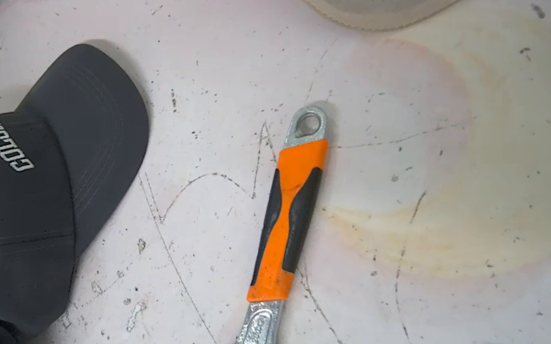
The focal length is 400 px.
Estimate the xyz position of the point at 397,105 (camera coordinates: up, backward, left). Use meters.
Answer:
(0.036, -0.270, -0.068)

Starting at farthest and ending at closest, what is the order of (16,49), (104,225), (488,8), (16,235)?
1. (16,49)
2. (104,225)
3. (488,8)
4. (16,235)

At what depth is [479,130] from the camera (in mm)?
257

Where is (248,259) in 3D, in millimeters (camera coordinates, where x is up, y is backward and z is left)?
(-54, -266, 20)

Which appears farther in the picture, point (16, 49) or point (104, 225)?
point (16, 49)

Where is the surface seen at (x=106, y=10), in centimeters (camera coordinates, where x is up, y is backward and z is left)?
(14.2, -35.4, 15.8)

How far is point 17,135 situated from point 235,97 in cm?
16.8

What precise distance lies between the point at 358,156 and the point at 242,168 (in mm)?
73

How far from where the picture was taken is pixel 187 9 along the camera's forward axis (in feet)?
1.076

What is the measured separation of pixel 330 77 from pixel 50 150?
209 millimetres

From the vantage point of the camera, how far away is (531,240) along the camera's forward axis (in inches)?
9.37

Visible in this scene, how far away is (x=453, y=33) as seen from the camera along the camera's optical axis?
0.898ft

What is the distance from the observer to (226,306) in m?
0.261

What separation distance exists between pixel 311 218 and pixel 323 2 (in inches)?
5.07

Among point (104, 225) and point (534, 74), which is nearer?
point (534, 74)

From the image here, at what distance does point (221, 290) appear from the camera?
264 mm

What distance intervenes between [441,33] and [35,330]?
333 mm

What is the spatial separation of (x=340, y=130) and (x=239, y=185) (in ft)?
0.236

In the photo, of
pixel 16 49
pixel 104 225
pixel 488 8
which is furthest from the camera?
pixel 16 49

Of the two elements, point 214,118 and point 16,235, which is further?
point 214,118

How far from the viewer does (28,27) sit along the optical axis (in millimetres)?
381

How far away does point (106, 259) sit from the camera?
0.954 ft

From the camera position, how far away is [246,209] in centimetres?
27.5
